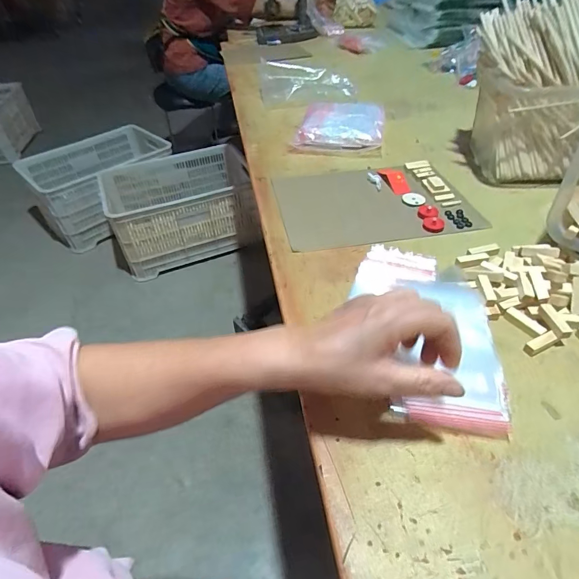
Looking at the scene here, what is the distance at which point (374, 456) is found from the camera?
0.31m

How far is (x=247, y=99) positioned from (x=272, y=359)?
2.942 feet

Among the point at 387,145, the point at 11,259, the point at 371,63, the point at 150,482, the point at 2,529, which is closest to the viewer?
the point at 2,529

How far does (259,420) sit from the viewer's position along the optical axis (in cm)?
110.1

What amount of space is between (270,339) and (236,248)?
55.60 inches

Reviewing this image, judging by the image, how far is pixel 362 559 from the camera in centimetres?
25.7

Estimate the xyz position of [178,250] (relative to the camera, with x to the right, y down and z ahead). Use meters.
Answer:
(-0.453, -0.159, 1.568)

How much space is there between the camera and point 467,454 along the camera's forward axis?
0.31m

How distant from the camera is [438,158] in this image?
2.288ft

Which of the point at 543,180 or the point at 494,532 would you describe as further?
the point at 543,180

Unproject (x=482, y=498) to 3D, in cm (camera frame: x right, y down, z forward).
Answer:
(14.3, 15.5, 28.4)

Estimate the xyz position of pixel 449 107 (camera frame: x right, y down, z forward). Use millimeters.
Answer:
(365, -414, 874)

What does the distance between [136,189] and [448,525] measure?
5.763 feet

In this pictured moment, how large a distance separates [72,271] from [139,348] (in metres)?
1.59

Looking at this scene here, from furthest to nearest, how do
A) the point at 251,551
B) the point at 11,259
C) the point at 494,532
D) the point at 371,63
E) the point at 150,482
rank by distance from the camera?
the point at 11,259
the point at 371,63
the point at 150,482
the point at 251,551
the point at 494,532

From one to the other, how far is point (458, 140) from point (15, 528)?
836mm

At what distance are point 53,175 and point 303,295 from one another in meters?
1.86

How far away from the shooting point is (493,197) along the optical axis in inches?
23.38

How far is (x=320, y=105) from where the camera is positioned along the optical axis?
81.1 cm

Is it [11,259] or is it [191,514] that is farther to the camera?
[11,259]

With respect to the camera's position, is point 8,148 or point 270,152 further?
point 8,148

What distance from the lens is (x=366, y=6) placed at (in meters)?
1.58

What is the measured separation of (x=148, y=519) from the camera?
0.95 m
